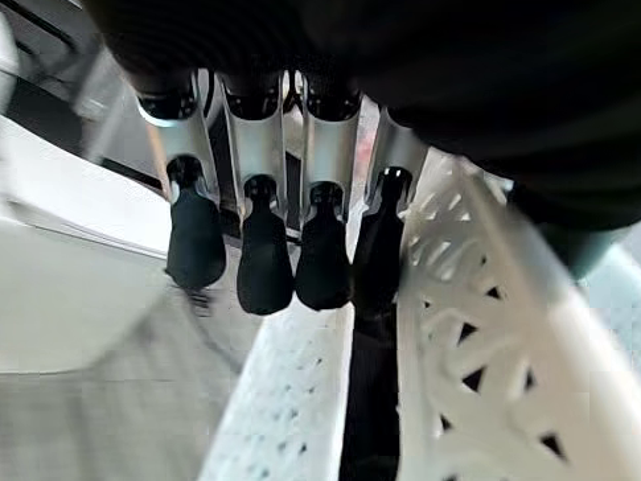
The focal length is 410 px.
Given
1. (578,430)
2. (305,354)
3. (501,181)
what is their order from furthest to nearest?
(305,354) > (501,181) > (578,430)

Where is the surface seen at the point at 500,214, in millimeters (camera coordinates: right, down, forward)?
(36, -5, 85)

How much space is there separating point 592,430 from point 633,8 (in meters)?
0.056

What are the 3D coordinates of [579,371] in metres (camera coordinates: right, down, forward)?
(0.040, 0.021, 0.065)

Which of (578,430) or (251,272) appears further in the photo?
(251,272)

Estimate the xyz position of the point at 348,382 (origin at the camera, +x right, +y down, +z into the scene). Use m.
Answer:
(0.008, 0.042, 0.119)

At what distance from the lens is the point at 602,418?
61 mm

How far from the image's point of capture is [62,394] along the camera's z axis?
0.756 m

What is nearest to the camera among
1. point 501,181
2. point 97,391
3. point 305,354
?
point 501,181

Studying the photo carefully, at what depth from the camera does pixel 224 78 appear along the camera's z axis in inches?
3.30

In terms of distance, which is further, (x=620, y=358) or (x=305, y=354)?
(x=305, y=354)

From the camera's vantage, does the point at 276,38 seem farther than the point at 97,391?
No

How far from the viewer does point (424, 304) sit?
93 mm

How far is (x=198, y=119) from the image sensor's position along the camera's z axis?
10.4 centimetres

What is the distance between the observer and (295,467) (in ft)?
0.367

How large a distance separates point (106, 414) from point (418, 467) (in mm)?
886

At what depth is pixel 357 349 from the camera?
4.83 inches

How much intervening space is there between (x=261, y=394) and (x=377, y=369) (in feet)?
0.141

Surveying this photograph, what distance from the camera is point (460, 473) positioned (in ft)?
0.225

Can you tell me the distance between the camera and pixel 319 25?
63 millimetres

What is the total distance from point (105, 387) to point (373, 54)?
37.27 inches

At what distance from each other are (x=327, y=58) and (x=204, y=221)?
0.058m
